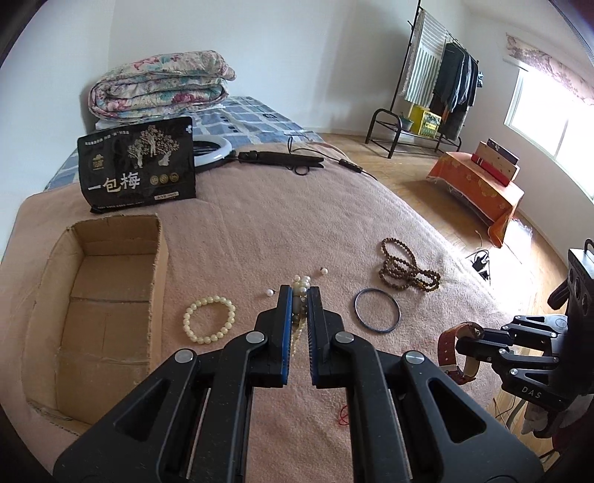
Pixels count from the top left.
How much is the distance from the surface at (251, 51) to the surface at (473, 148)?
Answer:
~278.0 cm
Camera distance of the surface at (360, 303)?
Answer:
Estimated at 28.7 cm.
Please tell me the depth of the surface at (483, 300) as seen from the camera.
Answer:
It's 31.8 cm away.
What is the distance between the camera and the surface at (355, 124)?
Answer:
That's 204.3 cm.
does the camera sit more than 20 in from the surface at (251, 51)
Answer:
yes
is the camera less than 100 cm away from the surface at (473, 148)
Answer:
no
